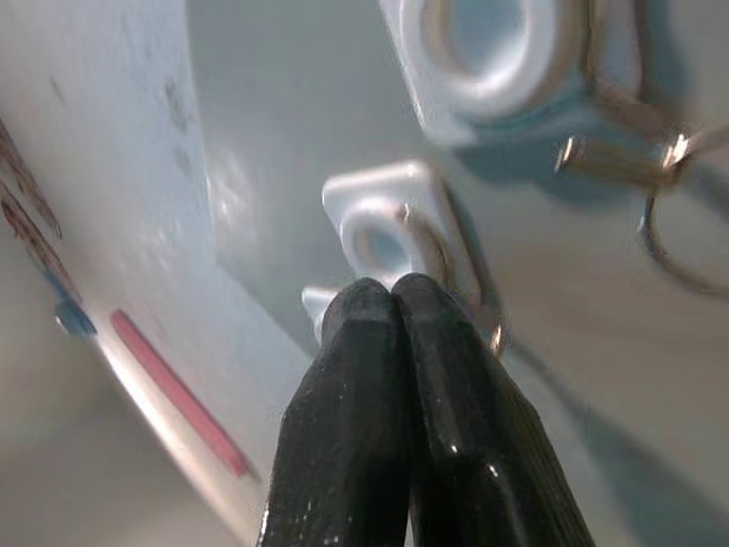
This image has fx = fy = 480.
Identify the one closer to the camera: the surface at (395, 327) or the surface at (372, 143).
the surface at (395, 327)
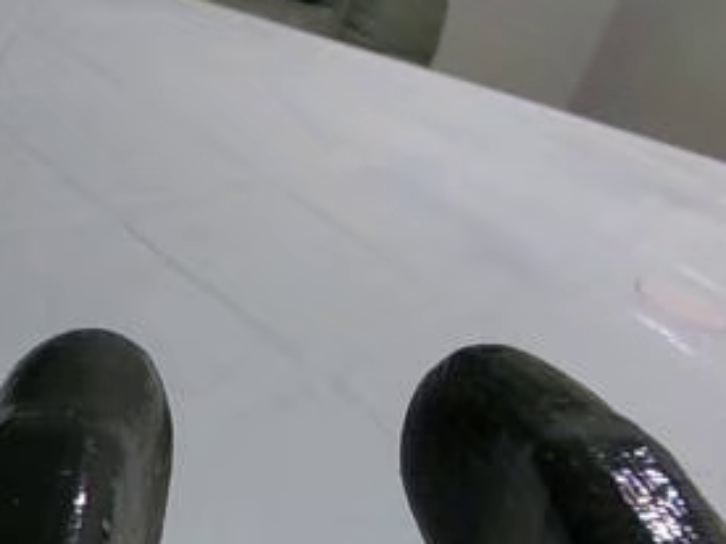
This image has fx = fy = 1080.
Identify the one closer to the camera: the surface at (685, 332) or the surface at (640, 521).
the surface at (640, 521)
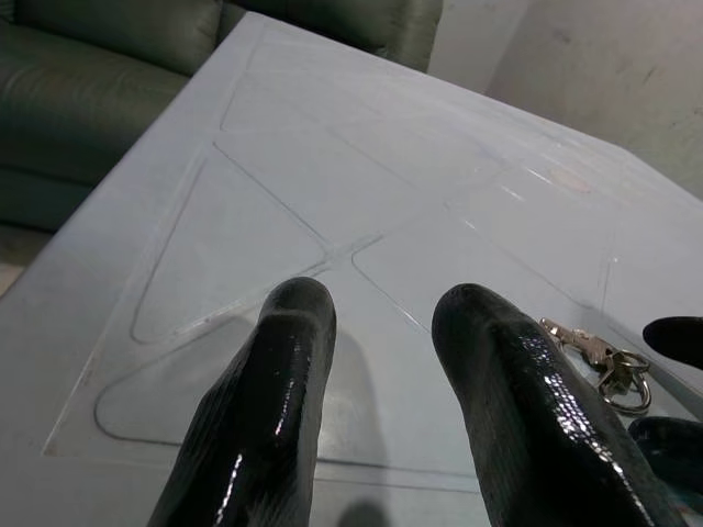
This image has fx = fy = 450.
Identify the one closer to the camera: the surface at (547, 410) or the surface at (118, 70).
the surface at (547, 410)
